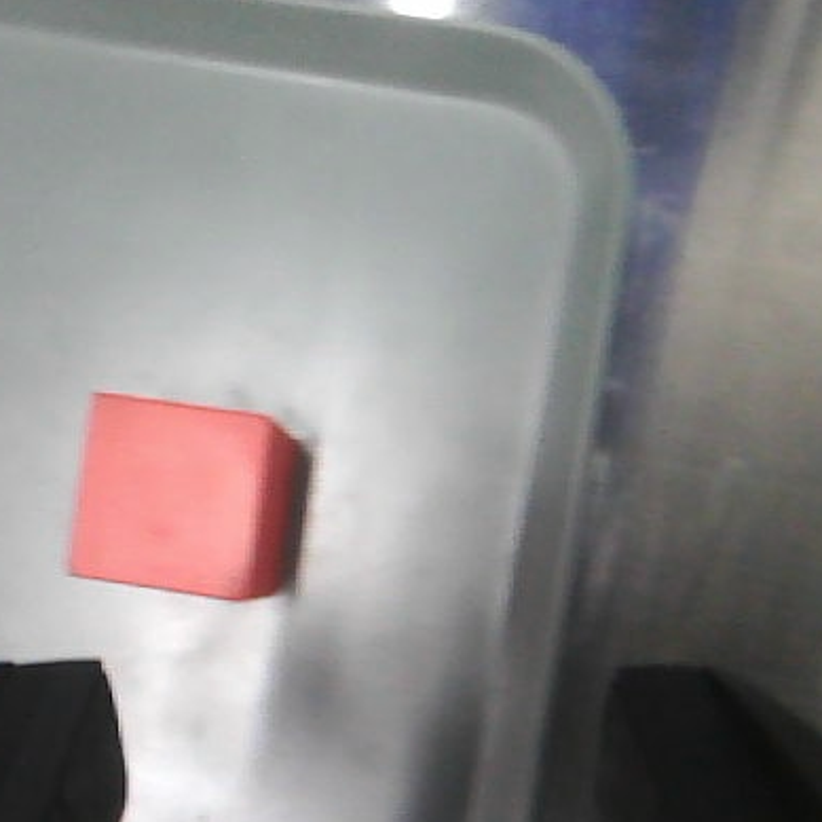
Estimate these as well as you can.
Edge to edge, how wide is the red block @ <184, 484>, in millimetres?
44 mm
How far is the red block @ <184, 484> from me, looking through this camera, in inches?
7.9 in
